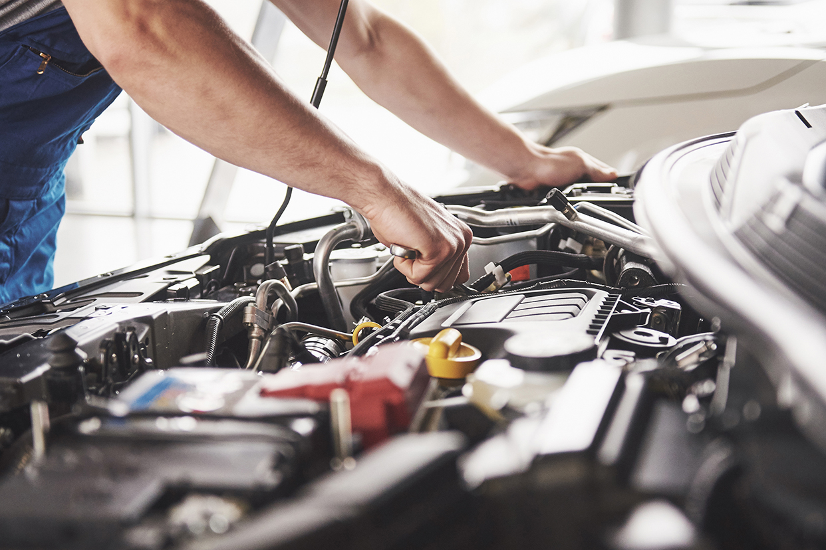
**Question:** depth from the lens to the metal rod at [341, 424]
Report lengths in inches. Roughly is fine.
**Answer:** Its depth is about 27 in.

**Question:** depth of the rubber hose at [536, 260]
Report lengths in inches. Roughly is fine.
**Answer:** Its depth is about 48 in.

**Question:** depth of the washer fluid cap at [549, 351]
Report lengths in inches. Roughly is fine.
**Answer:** Its depth is about 31 in.

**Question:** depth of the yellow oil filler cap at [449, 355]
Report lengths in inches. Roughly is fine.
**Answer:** Its depth is about 34 in.

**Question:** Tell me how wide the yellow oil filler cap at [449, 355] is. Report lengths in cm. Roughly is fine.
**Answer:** 6 cm, roughly.

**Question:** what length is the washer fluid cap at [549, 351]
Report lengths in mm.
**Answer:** It's about 82 mm long.

